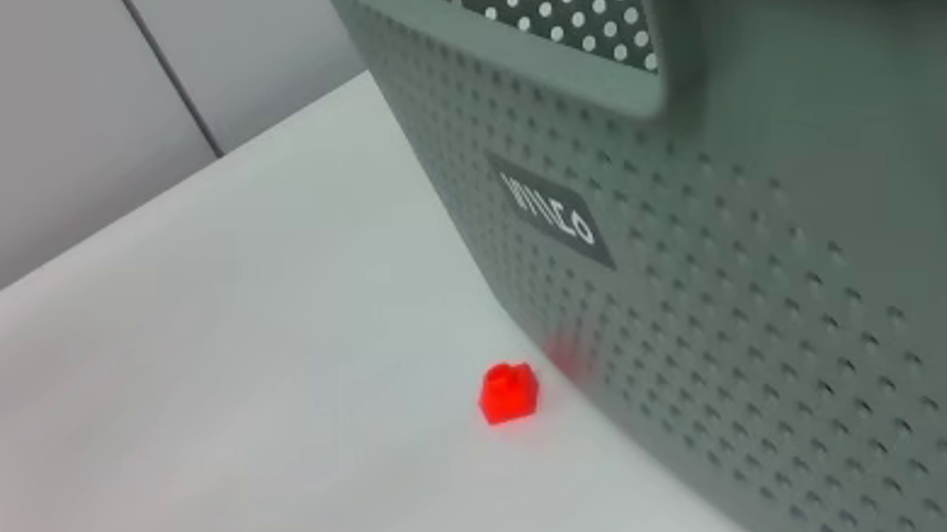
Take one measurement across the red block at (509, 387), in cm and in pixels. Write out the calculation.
Physical size: about 1.9 cm
Edge pixels: (509, 363), (509, 423)
Size in pixels = 423 - 363 = 60 px
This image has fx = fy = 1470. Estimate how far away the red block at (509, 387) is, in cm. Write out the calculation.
Distance = focal length * physical size / size in pixels = 1470 * 1.9 / 60 = 46.5 cm
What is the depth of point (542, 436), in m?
0.44
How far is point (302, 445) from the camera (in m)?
0.48
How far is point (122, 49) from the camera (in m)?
0.71
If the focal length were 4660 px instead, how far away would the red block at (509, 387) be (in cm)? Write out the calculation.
Distance = focal length * physical size / size in pixels = 4660 * 1.9 / 60 = 147.6 cm
